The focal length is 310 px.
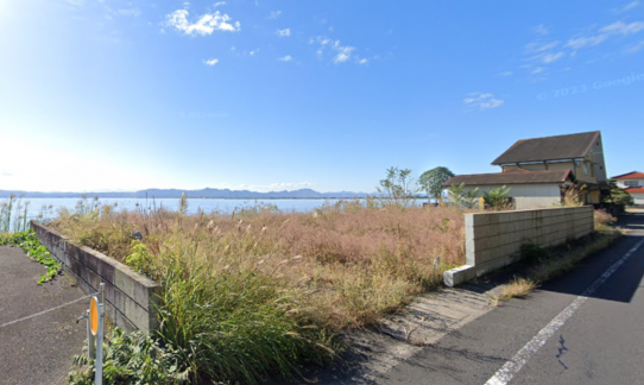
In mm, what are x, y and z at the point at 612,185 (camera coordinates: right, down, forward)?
(30377, -602, 33544)

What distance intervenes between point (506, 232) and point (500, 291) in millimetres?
2344

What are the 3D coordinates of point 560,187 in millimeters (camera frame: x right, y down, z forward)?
(15184, -292, 20307)

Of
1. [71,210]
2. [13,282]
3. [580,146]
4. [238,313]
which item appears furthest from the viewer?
[580,146]

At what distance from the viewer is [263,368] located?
2.69m

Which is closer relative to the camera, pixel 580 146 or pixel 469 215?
pixel 469 215

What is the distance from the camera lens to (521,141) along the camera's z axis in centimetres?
3131

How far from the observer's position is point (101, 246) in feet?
15.9

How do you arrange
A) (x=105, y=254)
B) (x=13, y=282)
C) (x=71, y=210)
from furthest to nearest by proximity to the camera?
1. (x=71, y=210)
2. (x=13, y=282)
3. (x=105, y=254)

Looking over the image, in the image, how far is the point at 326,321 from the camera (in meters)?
3.46

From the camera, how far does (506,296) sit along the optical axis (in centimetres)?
525

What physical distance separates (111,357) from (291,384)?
61.5 inches

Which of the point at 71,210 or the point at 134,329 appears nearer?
the point at 134,329

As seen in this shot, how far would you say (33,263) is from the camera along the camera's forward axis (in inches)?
261

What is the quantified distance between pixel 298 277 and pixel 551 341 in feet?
9.93

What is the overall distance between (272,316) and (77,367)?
183 cm

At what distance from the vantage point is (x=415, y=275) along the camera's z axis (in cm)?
556

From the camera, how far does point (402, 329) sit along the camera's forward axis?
12.6ft

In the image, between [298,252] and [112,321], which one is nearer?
[112,321]

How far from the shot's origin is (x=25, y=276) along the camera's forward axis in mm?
5595

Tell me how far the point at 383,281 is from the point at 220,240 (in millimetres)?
2574

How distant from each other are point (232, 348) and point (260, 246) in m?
1.97

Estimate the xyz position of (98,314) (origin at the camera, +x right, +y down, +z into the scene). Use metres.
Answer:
(-1.36, 0.74, 1.79)
